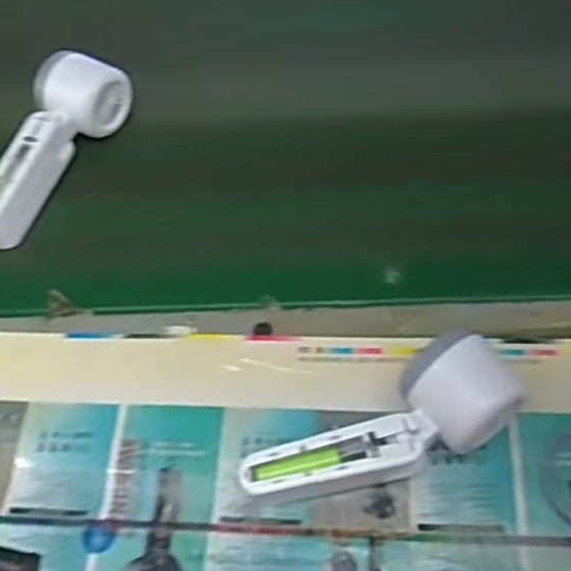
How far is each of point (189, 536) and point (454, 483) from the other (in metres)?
0.159

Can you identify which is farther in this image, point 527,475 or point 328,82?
point 328,82

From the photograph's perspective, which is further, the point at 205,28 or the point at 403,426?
the point at 205,28

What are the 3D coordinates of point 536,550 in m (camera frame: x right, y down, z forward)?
(0.140, 0.147, 0.440)

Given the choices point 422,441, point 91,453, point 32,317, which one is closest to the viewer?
point 422,441

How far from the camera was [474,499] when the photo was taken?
46.4 cm

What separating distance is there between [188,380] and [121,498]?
0.084 meters

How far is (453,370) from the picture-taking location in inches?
17.37

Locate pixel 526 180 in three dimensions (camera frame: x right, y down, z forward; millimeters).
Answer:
(171, -75, 545)

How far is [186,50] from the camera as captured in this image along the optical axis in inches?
27.45

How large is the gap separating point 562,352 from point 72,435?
0.314 meters

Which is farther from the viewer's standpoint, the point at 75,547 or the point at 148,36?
the point at 148,36

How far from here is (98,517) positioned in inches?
18.87

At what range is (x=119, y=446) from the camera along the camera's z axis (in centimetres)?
49.7

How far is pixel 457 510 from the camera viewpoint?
0.463 meters

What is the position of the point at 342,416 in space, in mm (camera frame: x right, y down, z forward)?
(36, 82, 498)

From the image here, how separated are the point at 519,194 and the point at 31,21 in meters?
0.479

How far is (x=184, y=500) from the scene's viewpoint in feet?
1.564

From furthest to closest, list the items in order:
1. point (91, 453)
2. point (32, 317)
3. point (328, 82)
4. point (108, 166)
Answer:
point (108, 166), point (328, 82), point (32, 317), point (91, 453)

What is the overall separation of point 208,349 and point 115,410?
0.070m

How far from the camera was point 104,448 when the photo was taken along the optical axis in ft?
1.632

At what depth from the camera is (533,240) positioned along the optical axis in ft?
1.789

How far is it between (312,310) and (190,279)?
214mm
